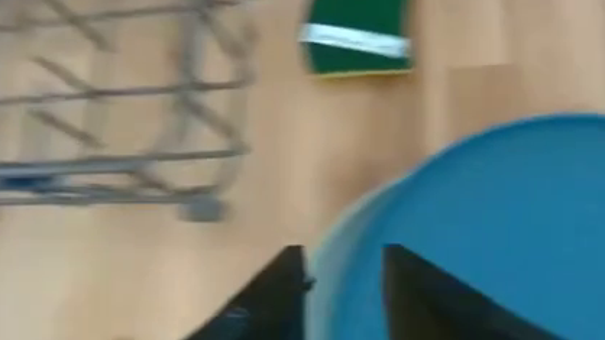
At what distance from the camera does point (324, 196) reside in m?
0.30

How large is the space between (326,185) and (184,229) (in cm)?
9.5

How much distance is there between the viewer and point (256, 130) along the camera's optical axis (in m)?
0.31

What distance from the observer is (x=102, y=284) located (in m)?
0.30

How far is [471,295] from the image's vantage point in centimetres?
7.8

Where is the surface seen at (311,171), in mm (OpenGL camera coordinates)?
(6, -1, -301)

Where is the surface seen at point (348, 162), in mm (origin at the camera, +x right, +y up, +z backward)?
(29, 4, -300)

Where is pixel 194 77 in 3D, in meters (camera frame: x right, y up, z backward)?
(-0.075, 0.064, -0.329)

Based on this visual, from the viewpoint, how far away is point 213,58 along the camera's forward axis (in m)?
0.33

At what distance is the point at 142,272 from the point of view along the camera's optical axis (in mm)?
296

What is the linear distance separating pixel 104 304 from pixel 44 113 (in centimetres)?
14.3

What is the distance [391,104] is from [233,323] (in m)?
0.26

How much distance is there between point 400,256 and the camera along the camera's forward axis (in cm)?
9.9

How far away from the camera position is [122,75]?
0.34 metres

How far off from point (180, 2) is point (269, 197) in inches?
6.44

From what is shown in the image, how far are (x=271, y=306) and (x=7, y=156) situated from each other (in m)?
0.33

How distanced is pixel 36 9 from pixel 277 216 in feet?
0.82

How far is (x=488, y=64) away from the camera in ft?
1.00
